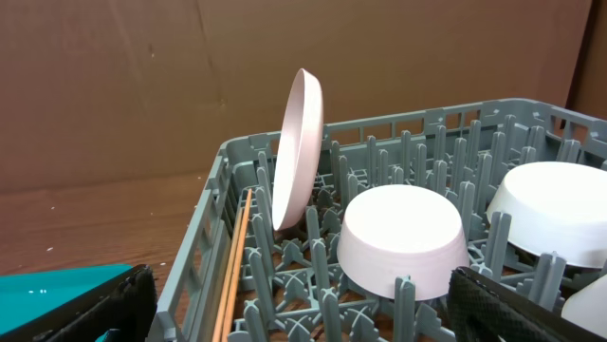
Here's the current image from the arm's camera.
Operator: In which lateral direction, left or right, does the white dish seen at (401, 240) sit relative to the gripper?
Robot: right
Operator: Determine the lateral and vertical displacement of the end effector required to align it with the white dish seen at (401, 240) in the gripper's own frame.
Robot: right by 8 centimeters; down by 8 centimeters
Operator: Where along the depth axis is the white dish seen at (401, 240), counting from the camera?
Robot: ~24 centimeters
